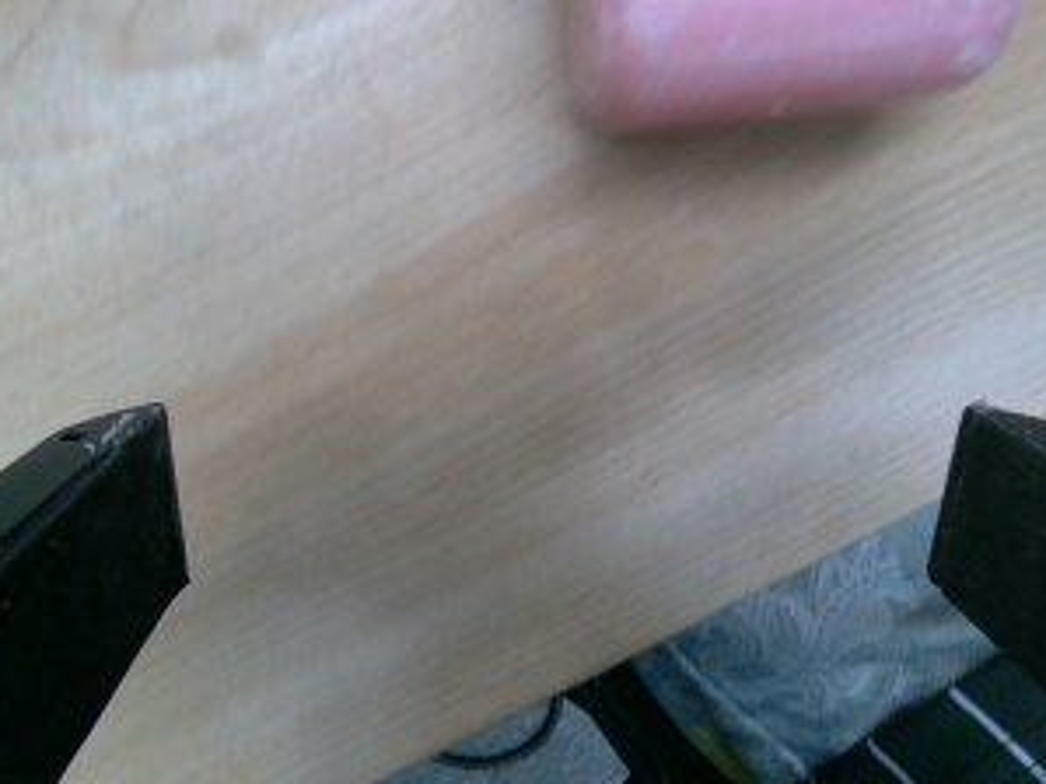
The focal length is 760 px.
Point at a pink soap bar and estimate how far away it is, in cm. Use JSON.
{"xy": [683, 61], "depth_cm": 8.9}
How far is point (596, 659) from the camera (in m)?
0.14
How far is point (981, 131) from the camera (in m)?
0.12
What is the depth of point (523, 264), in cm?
12.3
